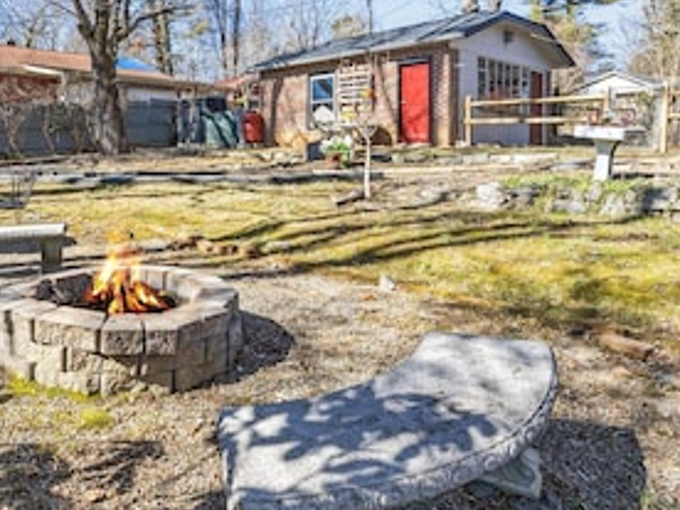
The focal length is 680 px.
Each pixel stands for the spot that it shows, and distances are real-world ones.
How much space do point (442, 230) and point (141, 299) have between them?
4387 millimetres

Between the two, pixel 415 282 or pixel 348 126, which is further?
pixel 348 126

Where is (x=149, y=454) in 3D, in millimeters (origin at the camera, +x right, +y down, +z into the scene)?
(-821, 832, 2892)

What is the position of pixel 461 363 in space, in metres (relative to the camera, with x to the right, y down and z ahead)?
(0.45, 0.41, 3.04)

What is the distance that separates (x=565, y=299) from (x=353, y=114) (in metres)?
14.0

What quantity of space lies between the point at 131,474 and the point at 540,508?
1.53m

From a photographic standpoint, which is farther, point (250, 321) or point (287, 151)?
point (287, 151)

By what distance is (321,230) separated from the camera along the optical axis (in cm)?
765

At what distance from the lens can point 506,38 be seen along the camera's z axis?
808 inches

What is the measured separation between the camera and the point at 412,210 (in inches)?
349

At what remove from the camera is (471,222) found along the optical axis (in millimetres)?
7988

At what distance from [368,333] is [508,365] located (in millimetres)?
1586

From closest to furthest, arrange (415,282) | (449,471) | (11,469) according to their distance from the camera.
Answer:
(449,471), (11,469), (415,282)

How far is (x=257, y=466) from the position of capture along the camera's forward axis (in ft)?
6.71

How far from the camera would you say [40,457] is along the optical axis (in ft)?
9.07

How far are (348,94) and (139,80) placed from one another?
992 centimetres

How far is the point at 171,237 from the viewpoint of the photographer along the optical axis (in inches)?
282

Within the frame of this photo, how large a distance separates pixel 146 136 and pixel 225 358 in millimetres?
20427

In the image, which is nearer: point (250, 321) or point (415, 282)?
point (250, 321)

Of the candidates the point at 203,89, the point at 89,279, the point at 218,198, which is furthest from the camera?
the point at 203,89

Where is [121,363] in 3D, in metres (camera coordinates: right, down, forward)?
(-1.09, 0.54, 3.32)

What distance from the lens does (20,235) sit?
4644 mm

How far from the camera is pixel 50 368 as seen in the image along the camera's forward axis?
132 inches
